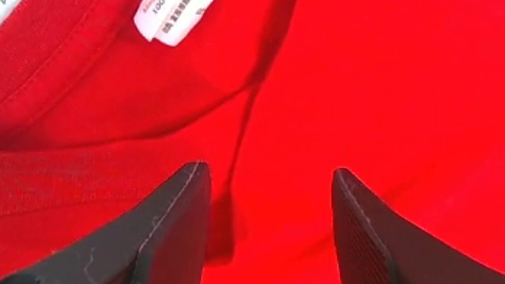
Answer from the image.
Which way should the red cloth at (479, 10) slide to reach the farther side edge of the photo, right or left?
left
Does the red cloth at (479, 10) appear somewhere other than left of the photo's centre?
yes
